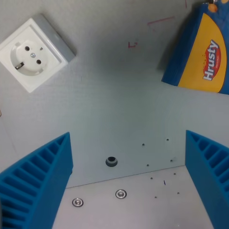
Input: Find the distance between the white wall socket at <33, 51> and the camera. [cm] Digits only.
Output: 34.3
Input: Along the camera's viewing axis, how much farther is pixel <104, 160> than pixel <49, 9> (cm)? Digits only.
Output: 8.1
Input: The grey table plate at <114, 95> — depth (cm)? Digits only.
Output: 39.7
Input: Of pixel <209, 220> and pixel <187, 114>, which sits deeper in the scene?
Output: pixel <209, 220>
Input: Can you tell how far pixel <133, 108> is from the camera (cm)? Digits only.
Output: 40.4
